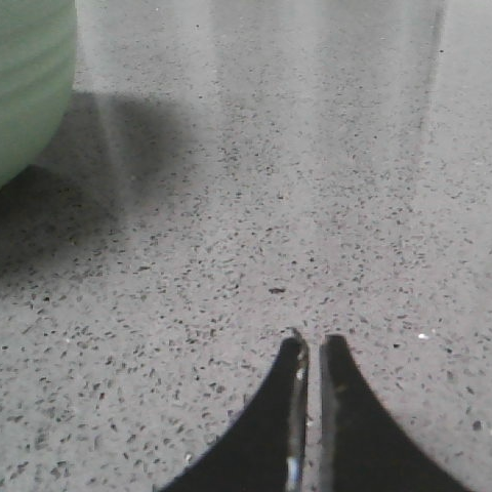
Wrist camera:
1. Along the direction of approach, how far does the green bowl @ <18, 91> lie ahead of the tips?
9.1 cm
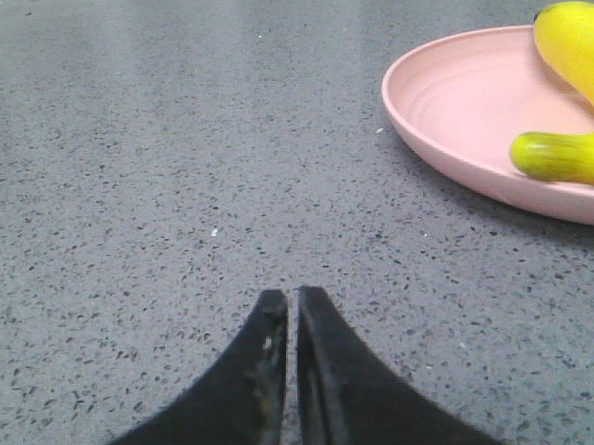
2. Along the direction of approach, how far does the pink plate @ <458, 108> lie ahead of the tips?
20.1 cm
